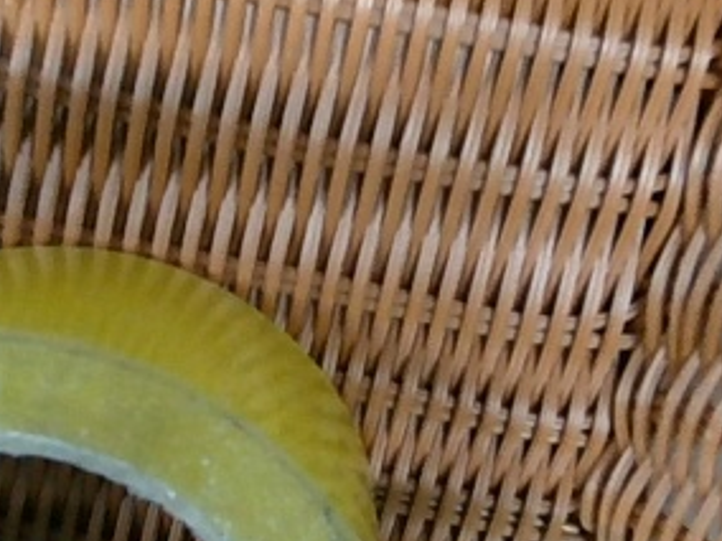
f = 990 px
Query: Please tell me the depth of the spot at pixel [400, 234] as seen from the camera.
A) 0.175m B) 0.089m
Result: A
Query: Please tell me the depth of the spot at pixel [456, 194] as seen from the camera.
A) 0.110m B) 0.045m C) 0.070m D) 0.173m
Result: D
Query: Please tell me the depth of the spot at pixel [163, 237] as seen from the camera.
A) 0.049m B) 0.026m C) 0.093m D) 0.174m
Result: D
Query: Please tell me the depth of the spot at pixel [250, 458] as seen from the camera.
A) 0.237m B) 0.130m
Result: B
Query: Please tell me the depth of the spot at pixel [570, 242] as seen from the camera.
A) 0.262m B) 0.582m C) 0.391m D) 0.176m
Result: D
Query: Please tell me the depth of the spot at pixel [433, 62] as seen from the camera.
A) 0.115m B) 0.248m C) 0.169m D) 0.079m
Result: C
